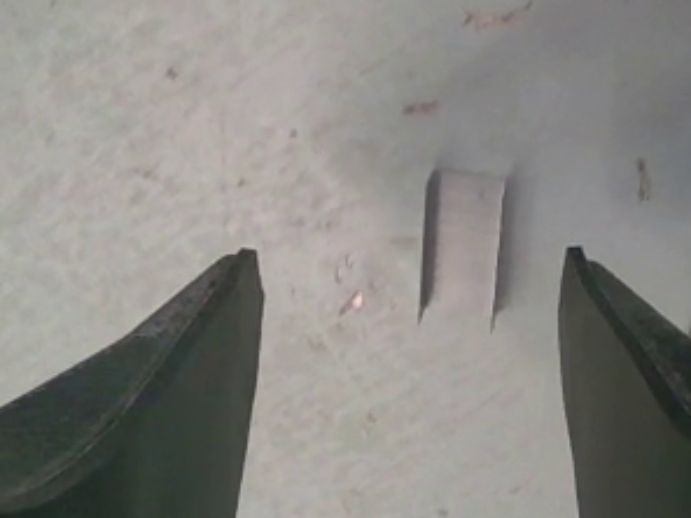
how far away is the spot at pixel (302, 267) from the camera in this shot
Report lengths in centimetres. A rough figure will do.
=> Approximately 18 cm.
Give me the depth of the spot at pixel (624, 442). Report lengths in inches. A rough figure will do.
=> Around 4 in.
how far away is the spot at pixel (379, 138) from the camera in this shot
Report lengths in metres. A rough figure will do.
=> Its depth is about 0.17 m.
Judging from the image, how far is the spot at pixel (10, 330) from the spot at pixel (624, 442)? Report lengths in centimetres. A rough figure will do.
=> The distance is about 14 cm.
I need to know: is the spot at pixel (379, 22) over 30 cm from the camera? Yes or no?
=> no
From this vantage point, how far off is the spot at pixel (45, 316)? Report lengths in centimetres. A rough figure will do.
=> Somewhere near 20 cm.
